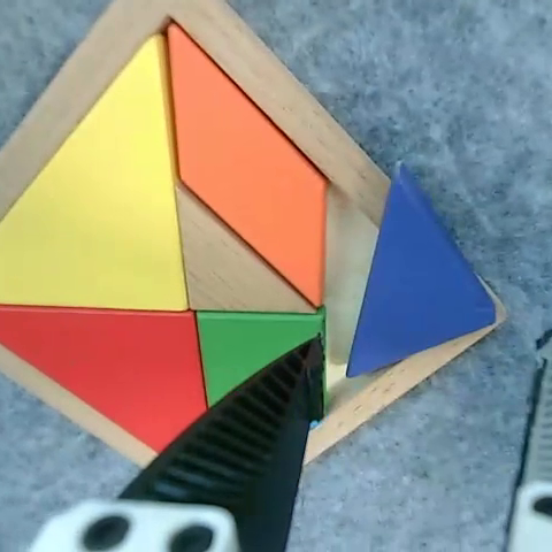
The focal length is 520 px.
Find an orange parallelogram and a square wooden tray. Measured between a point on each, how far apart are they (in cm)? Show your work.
Orange parallelogram: at (245, 167), depth ≈ 12.4 cm
Square wooden tray: at (73, 109), depth ≈ 12.0 cm
Gap across the image ≈ 4.1 cm
Depth gap = 12.4 - 12.0 = 0.4 cm
Total distance = √(gap across the image² + depth gap²) = √(4.1² + 0.4²) = 4.1 cm
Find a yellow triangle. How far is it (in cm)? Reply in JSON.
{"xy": [96, 220], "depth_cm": 13.1}
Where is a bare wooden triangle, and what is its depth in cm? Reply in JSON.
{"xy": [234, 270], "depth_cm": 13.5}
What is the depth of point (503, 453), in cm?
17.1
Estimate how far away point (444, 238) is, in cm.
12.1
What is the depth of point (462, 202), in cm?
13.4
